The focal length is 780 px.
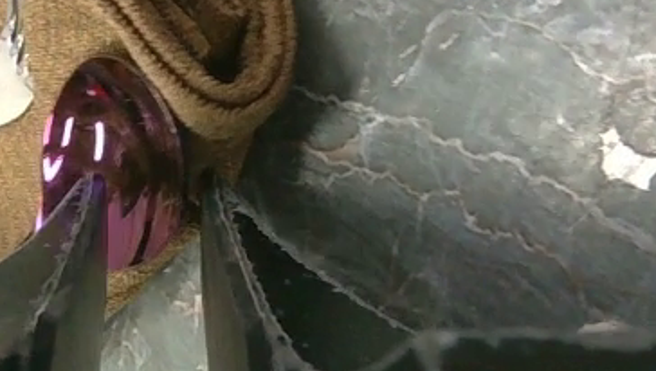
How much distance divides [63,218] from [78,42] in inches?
1.88

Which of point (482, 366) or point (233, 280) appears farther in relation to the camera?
point (233, 280)

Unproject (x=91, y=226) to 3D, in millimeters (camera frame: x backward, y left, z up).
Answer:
(-120, 37, -7)

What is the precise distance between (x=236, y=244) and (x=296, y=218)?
38 mm

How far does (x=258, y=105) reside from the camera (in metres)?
0.132

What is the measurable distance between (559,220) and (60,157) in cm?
8.6

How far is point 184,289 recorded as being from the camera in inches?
6.69

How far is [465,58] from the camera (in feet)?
0.395

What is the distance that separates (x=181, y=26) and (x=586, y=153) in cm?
6.8

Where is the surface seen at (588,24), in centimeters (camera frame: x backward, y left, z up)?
(-10.9, -3.3, 2.1)

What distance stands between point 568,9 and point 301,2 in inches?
1.86

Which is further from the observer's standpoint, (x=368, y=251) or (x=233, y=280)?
(x=368, y=251)

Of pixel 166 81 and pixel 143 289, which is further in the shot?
pixel 143 289

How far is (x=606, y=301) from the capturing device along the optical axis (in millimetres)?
112

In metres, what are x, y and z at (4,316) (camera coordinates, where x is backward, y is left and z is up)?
(-0.079, 0.034, -0.014)

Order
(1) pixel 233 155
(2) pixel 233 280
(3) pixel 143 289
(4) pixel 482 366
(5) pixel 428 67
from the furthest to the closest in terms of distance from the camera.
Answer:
(3) pixel 143 289 → (1) pixel 233 155 → (5) pixel 428 67 → (2) pixel 233 280 → (4) pixel 482 366

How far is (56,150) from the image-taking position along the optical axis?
14.4 centimetres

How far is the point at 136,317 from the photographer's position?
0.602 feet

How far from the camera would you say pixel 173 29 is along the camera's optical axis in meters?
0.134

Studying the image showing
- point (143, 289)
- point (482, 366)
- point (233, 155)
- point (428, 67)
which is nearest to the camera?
point (482, 366)

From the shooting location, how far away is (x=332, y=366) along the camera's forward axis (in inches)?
2.74

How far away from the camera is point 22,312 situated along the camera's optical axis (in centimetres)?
8.0

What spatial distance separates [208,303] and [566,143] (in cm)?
7.3
